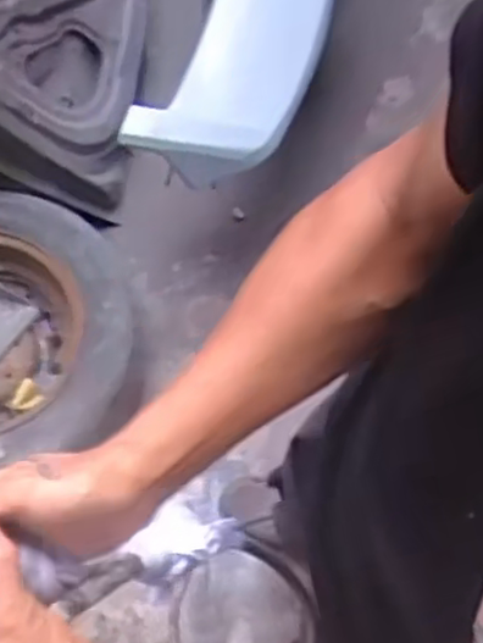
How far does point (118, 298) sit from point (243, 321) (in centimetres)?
94.6

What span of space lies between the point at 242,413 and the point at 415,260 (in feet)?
0.430

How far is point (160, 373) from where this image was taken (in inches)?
59.20

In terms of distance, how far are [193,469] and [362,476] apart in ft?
0.379

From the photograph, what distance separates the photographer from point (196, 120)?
1.409 metres

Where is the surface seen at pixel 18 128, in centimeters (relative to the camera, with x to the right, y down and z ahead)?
(-39.7, -34.1, 145.0)

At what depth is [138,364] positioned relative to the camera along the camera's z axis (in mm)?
1440

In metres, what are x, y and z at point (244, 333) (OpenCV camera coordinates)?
(0.000, 0.008, 0.493)

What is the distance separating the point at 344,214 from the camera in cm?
48.7

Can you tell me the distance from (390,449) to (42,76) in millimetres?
1276

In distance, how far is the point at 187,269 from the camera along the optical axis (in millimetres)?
1635

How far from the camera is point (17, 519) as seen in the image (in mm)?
480

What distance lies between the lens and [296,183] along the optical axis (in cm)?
176.7

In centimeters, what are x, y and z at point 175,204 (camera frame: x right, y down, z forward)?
(-14.3, -23.9, 172.6)

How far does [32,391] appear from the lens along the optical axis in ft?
4.682

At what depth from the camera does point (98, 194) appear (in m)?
1.623

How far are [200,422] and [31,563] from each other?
0.460 ft
